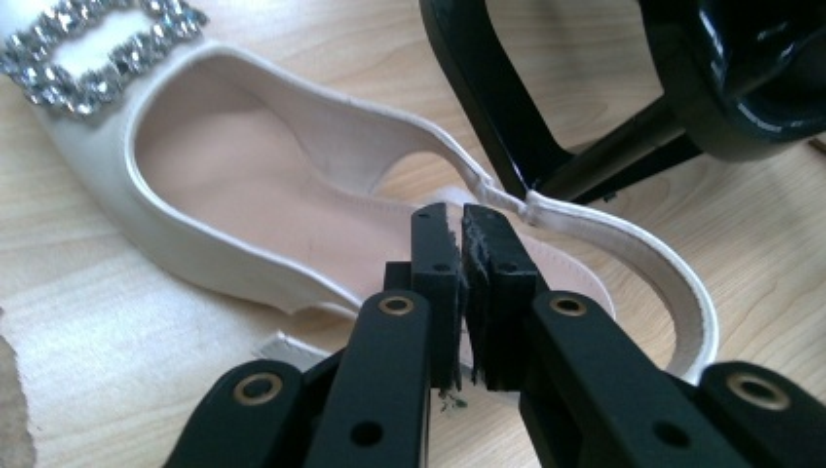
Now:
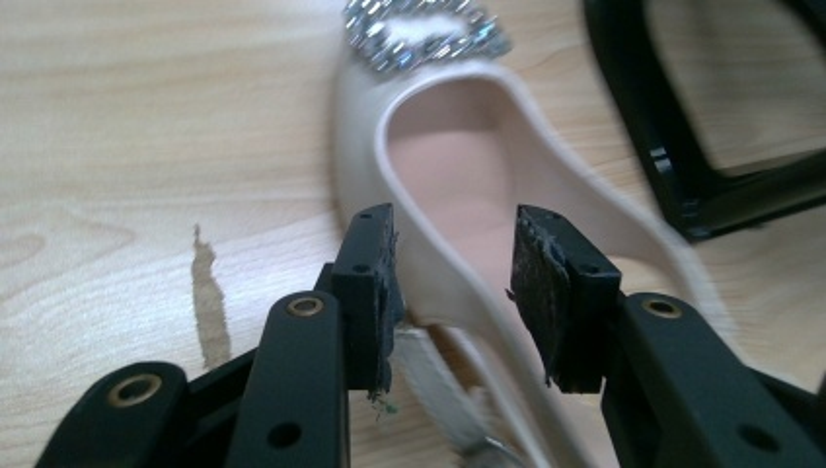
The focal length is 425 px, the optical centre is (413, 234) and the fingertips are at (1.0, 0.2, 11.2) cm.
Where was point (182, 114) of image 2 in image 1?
out of view
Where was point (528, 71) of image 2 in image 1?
[366, 72]
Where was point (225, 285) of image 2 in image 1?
[17, 341]
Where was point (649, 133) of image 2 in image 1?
[493, 121]
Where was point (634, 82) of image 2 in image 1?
[474, 73]
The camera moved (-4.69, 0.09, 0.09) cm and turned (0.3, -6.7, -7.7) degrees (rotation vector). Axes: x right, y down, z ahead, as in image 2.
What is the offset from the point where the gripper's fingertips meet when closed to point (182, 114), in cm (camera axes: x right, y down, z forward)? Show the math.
In image 1: out of view, so can't triangulate
Estimated depth ≈ 15.7 cm
Right of the camera = (x - centre x) * depth / focal length = (182 - 413) * 15.7 / 425 = -8.5 cm
Down from the camera = (y - centre y) * depth / focal length = (114 - 234) * 15.7 / 425 = -4.4 cm
Offset = (right, down, depth) - fingertips = (-8.5, -4.4, 15.7) - (1.0, 0.2, 11.2) = (-9.5, -4.6, 4.5) cm
Would closing now pinch that exact spot? no
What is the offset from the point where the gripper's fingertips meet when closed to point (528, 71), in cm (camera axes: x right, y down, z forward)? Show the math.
In image 1: (366, 72)
Lens distortion: small
Corrected for the turn = (366, 72) rotated by (-0.3, 6.7, 7.7) degrees = (438, 74)
Parallax in x = 438 - 528 = -90 px
Pixels from centre = 438 - 413 = 25 px
Depth = (focal length * move right - pixels from centre * move ahead) / parallax = (425 * (-4.69) - 25 * 0.09) / (-90) = (-1993.25 - 2.25) / (-90) = -1995.5 / (-90) = 22.2 cm
Right of the camera = (x - centre x) * depth / focal length = (528 - 413) * 22.2 / 425 = 6.0 cm
Down from the camera = (y - centre y) * depth / focal length = (71 - 234) * 22.2 / 425 = -8.5 cm
Offset = (right, down, depth) - fingertips = (6.0, -8.5, 22.2) - (1.0, 0.2, 11.2) = (5.0, -8.7, 11.0) cm
Would closing now pinch that exact spot? no
